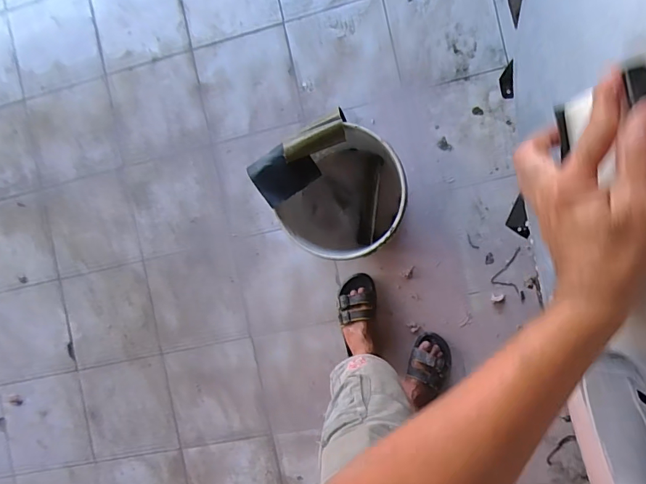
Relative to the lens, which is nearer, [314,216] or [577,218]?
[577,218]

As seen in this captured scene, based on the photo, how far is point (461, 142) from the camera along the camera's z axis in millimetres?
1200

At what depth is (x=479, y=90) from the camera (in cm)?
118.9

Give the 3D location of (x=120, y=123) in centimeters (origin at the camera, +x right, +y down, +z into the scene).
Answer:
(-62.9, -37.1, 142.2)

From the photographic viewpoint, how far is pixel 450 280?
122.3cm

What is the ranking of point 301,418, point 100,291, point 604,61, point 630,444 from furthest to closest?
point 100,291
point 301,418
point 630,444
point 604,61

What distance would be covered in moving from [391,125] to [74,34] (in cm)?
108.8

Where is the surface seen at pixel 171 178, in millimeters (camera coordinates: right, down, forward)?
(-462, -194, 1387)

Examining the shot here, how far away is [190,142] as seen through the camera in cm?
136.8

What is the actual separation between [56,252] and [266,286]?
2.343 ft

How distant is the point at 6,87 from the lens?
1.54 metres

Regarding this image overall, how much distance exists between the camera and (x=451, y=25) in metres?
1.21

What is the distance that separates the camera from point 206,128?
4.449ft

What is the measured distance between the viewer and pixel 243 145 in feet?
4.33

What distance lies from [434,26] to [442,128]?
0.29m

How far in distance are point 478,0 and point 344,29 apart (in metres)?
0.38

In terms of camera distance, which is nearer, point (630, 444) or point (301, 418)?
point (630, 444)

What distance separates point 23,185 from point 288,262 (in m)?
0.95

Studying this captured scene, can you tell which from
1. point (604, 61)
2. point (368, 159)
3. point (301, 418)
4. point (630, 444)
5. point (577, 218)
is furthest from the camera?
point (301, 418)

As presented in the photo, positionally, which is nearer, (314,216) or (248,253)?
(314,216)

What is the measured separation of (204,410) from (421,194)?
0.90m

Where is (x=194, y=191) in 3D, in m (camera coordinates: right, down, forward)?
(-0.389, -0.154, 1.373)

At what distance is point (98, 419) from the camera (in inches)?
55.78
